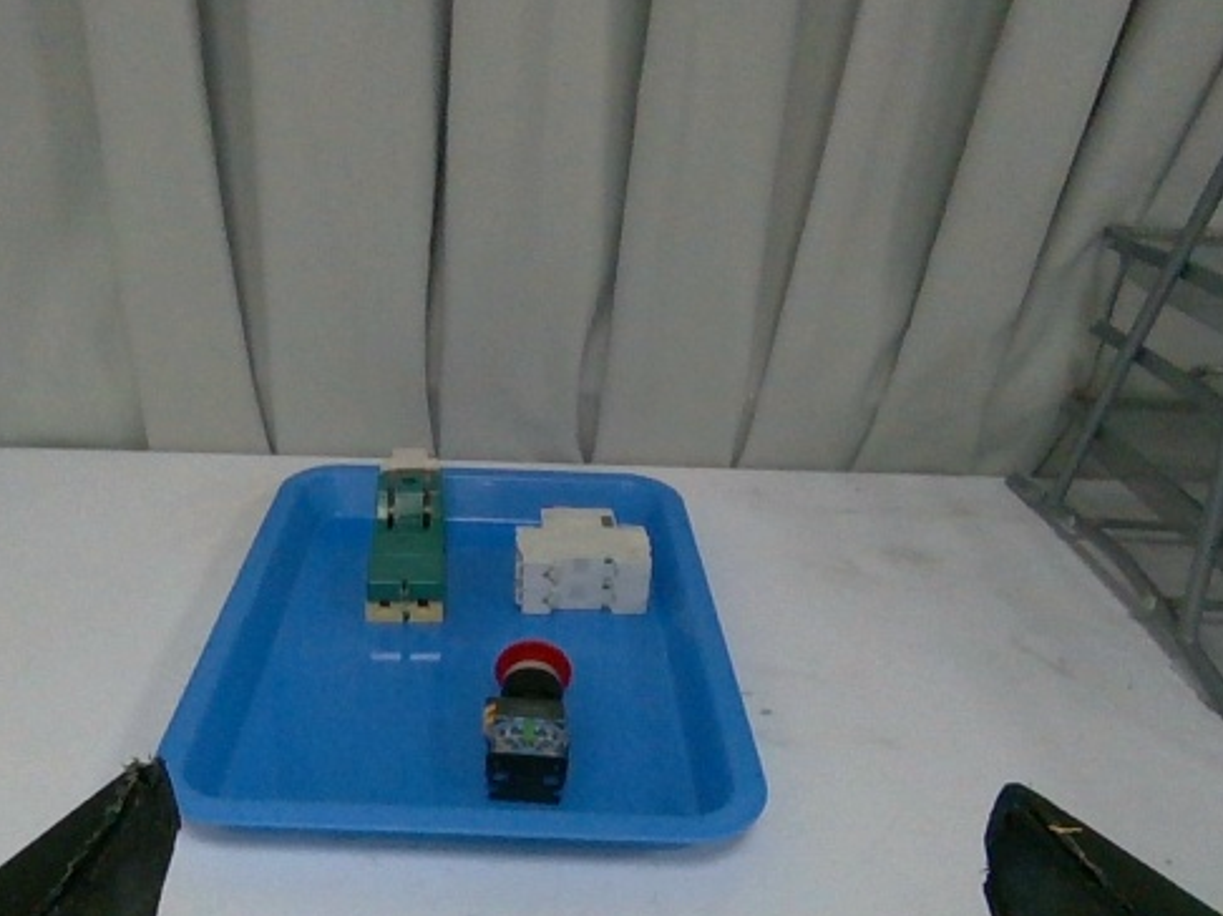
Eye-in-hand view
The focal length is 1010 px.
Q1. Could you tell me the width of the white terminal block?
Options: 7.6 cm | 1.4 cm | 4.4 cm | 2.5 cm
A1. 7.6 cm

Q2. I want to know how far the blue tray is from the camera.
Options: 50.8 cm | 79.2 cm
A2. 50.8 cm

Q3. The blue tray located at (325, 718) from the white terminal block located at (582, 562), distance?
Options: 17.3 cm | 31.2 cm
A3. 17.3 cm

